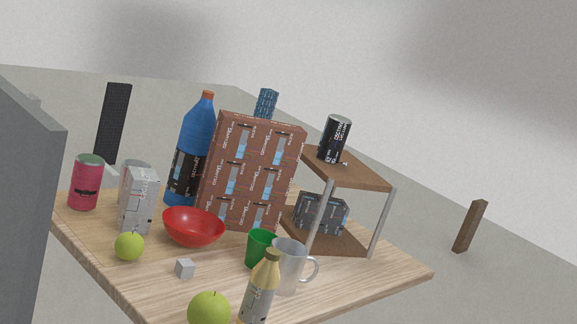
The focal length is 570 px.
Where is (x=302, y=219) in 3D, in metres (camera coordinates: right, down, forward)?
(0.037, 0.156, 1.542)

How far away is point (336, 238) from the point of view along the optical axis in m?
1.561

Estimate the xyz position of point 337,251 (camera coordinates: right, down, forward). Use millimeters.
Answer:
(129, 235, 1493)

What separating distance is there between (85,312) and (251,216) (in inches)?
52.62

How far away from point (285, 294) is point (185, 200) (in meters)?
0.399

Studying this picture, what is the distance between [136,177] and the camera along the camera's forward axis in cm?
124.7

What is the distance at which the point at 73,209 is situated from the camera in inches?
51.53

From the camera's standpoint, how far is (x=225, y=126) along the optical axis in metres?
1.338

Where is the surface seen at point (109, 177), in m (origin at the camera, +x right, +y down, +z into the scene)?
(-0.853, 0.072, 2.727)

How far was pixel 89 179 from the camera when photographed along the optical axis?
1.286m

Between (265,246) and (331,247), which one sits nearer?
(265,246)

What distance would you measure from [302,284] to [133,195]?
42.9 cm

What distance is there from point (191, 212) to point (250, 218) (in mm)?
156

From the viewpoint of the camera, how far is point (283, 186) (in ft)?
4.747

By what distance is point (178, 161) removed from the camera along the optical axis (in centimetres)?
144.3

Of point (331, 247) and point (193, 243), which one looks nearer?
point (193, 243)

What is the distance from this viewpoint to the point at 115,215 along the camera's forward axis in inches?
53.01

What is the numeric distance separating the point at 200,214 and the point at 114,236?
0.220 m

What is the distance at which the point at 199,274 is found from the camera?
121.6 centimetres

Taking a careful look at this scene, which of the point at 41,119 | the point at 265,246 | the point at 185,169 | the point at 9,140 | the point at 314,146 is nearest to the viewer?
the point at 41,119

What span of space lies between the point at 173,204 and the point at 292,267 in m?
0.418

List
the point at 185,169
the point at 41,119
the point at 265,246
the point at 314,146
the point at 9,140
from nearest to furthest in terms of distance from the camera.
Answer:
the point at 41,119 < the point at 9,140 < the point at 265,246 < the point at 185,169 < the point at 314,146
